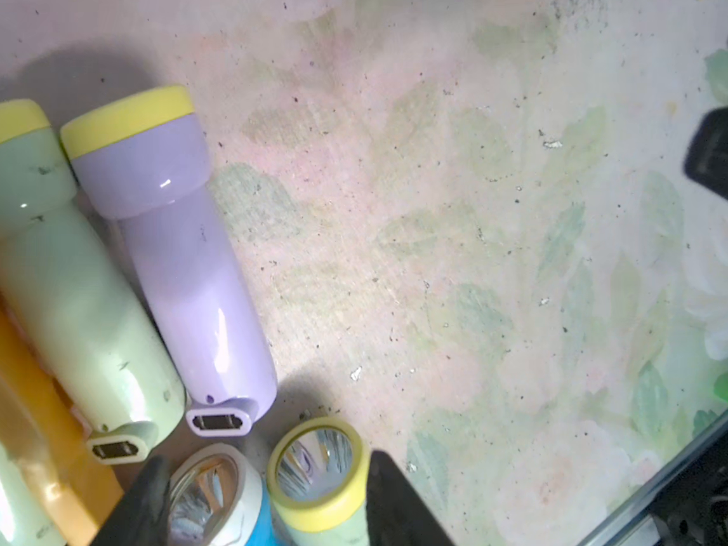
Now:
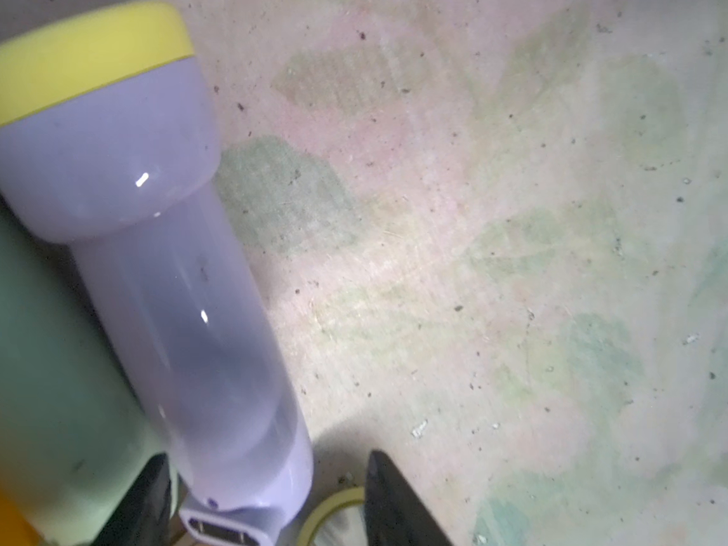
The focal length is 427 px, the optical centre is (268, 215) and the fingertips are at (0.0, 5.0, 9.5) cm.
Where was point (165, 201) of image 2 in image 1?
[177, 194]
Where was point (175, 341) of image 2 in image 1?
[186, 278]
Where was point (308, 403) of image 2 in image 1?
[274, 353]
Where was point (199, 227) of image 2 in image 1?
[199, 209]
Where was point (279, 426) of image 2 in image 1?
[253, 340]
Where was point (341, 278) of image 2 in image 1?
[292, 259]
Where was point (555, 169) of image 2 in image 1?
[429, 182]
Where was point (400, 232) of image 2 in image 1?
[329, 225]
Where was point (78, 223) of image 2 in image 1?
[128, 205]
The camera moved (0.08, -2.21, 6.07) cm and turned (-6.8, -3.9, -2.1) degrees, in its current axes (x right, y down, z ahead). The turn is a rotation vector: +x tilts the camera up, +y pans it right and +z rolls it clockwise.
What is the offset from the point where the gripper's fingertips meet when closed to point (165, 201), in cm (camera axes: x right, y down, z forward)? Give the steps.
Same point in image 1: (177, 194)
Lens distortion: small
Corrected for the turn = (177, 194) rotated by (6.8, 3.9, 2.1) degrees = (208, 140)
Parallax in y = 140 - 201 = -61 px
Pixels from centre = 140 - 215 = -75 px
Depth = (focal length × move down - pixels from centre × move ahead) / parallax = (427 × (-2.21) - (-75) × 6.07) / (-61) = (-943.67 - (-455.25)) / (-61) = -488.42 / (-61) = 8.0 cm
Right of the camera = (x - centre x) × depth / focal length = (165 - 268) × 8.0 / 427 = -1.9 cm
Down from the camera = (y - centre y) × depth / focal length = (201 - 215) × 8.0 / 427 = -0.3 cm
From the fingertips = (right, down, depth) - fingertips = (-1.9, -0.3, 8.0) - (0.0, 5.0, 9.5) = (-1.9, -5.3, -1.5) cm
Between the fingers? no
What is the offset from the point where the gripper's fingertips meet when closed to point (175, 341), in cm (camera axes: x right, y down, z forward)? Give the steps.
Same point in image 1: (186, 278)
Lens distortion: small
Corrected for the turn = (186, 278) rotated by (6.8, 3.9, 2.1) degrees = (215, 224)
Parallax in y = 224 - 341 = -117 px
Pixels from centre = 224 - 215 = 9 px
Depth = (focal length × move down - pixels from centre × move ahead) / parallax = (427 × (-2.21) - 9 × 6.07) / (-117) = (-943.67 - 54.63) / (-117) = -998.3 / (-117) = 8.5 cm
Right of the camera ≈ -1.8 cm
Down from the camera ≈ 2.3 cm
From the fingertips = (right, down, depth) - fingertips = (-1.8, 2.3, 8.5) - (0.0, 5.0, 9.5) = (-1.8, -2.7, -1.0) cm
Between the fingers? no
